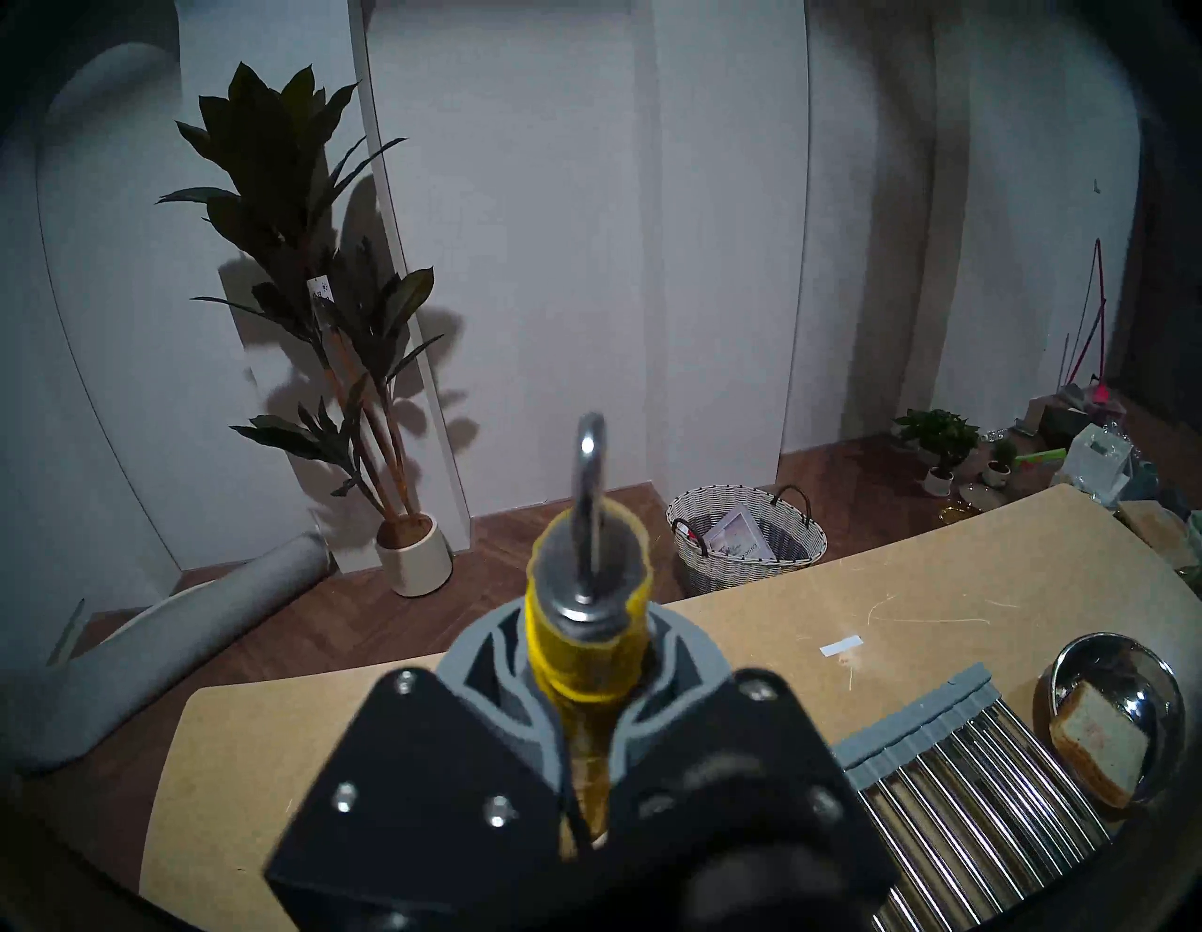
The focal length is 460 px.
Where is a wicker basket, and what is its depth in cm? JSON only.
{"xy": [795, 535], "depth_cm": 123.2}
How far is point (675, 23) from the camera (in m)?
1.06
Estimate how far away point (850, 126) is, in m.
1.45
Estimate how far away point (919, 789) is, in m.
0.23
